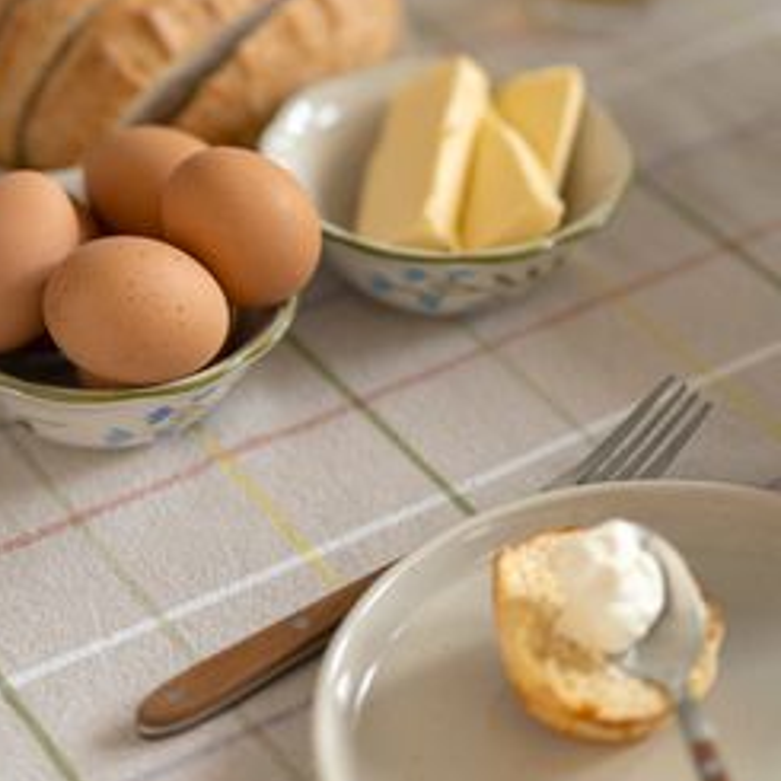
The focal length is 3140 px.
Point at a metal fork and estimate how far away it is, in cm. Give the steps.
Pixel: (326, 613)
Endpoints: (141, 728), (709, 403)
Size in pixels = √((709 - 141)² + (728 - 403)²) = 654 px
Actual size ≈ 18.4 cm
Depth = focal length × actual size / size in pixels = 3140 × 18.4 / 654 = 88.3 cm
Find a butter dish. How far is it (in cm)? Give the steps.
Pixel: (419, 272)
Endpoints: (259, 148), (588, 237)
Size in pixels = √((588 - 259)² + (237 - 148)²) = 341 px
Actual size ≈ 11.1 cm
Depth = focal length × actual size / size in pixels = 3140 × 11.1 / 341 = 102.2 cm
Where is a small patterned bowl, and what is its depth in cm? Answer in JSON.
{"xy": [87, 406], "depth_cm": 93.1}
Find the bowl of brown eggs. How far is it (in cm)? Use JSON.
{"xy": [116, 285], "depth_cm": 92.3}
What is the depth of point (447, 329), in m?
1.009
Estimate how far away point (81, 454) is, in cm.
96.2
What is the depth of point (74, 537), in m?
0.933
